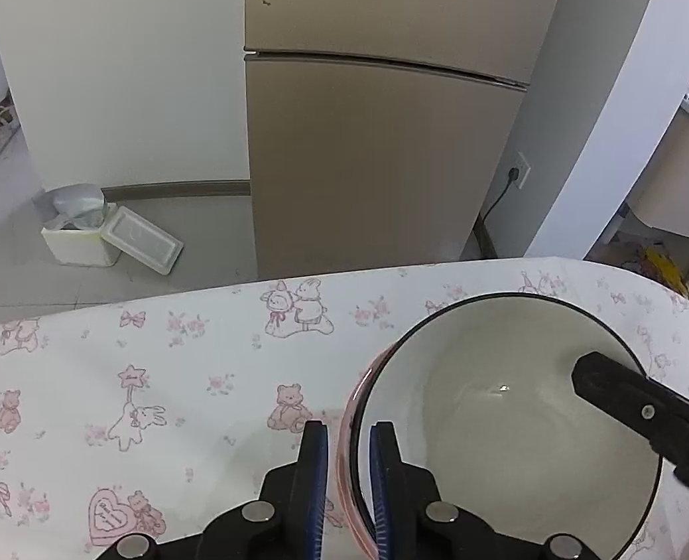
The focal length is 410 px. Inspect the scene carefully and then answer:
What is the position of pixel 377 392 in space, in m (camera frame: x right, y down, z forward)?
(0.011, 0.036, 0.126)

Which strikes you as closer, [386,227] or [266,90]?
[266,90]

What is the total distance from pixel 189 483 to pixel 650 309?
15.74 inches

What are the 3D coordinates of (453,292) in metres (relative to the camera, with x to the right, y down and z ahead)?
(0.078, 0.008, 0.283)

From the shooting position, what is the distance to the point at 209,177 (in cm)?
139.0

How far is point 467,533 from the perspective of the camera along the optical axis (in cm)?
6.4

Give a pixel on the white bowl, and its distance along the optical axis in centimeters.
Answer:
(505, 430), 14.7 centimeters

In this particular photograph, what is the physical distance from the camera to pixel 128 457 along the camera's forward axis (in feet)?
0.59

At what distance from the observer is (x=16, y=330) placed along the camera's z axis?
0.710 feet

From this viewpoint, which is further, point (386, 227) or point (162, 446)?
point (386, 227)

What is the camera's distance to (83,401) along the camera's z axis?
19.6 centimetres

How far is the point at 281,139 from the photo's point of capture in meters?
0.74

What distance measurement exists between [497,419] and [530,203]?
109.9cm

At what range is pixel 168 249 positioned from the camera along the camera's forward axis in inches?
46.83

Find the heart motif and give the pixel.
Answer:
(111,516)

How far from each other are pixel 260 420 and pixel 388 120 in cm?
64.0

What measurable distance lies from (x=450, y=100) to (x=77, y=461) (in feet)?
2.45

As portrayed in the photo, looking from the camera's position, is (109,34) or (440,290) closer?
(440,290)

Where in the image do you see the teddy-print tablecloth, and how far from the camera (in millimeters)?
(81, 403), 194 millimeters

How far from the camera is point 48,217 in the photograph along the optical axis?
3.431ft
